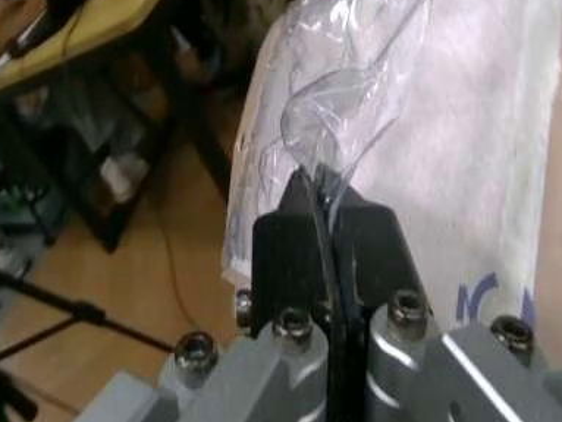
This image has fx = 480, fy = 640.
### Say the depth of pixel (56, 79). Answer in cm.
Approximately 141.7 cm.

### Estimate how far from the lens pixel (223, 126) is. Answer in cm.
Approximately 213.7 cm.

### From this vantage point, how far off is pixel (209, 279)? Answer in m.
Approximately 1.697 m.

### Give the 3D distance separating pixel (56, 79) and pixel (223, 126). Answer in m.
Approximately 0.838 m.

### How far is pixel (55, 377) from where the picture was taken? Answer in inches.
Approximately 70.9 in.

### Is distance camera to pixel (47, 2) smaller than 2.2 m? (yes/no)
Yes.

